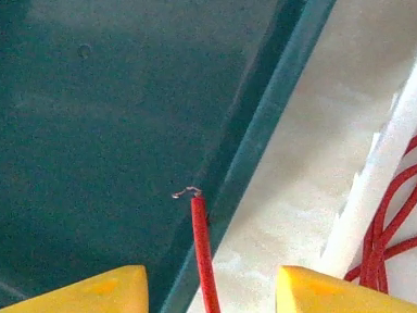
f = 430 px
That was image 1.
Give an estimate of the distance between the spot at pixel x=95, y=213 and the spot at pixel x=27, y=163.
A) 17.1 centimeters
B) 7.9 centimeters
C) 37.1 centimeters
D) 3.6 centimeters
D

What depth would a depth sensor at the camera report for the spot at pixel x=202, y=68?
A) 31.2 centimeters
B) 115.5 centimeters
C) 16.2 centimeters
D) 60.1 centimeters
C

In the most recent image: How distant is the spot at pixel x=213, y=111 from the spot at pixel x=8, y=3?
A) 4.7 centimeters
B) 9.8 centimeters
B

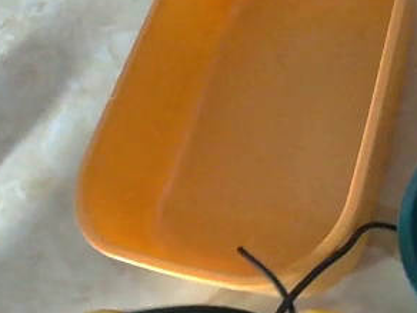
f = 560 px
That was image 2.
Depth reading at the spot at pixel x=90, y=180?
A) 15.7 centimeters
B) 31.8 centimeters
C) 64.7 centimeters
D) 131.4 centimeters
B

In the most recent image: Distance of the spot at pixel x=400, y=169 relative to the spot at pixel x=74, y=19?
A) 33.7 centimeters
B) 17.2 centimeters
A

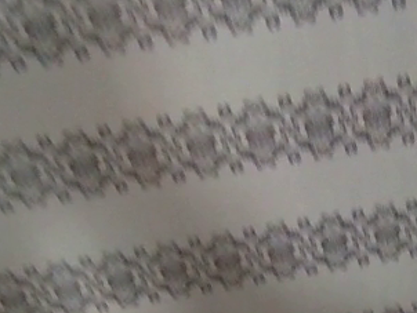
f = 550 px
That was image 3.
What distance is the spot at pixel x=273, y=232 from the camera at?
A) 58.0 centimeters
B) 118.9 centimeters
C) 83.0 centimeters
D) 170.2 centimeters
A

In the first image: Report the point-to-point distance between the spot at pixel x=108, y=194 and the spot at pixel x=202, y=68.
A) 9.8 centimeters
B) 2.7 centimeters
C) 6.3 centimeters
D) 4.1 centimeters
C

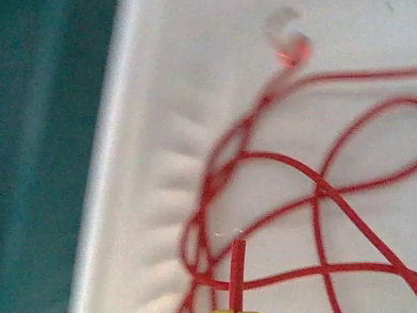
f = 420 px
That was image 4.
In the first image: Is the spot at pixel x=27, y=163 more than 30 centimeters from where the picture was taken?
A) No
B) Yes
A

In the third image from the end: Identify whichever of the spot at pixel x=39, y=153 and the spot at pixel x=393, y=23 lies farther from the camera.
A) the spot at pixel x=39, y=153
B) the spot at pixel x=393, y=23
A

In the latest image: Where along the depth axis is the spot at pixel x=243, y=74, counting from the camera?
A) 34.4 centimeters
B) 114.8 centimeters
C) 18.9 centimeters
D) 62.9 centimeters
C

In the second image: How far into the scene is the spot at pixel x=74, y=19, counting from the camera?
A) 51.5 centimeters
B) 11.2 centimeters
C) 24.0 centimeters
A

